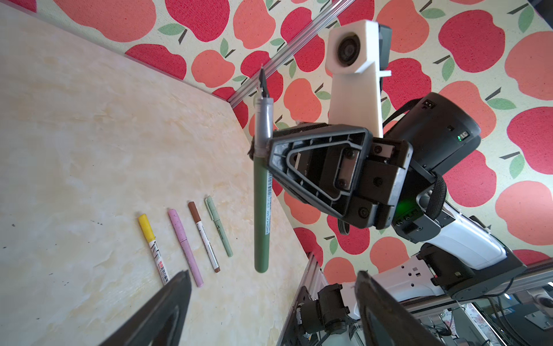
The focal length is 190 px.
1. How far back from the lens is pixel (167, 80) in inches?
about 22.0 inches
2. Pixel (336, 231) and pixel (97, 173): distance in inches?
about 29.8 inches
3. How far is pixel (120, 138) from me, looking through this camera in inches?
about 13.9 inches
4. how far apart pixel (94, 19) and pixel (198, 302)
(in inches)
about 22.5 inches
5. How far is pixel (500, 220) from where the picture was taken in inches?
about 23.6 inches
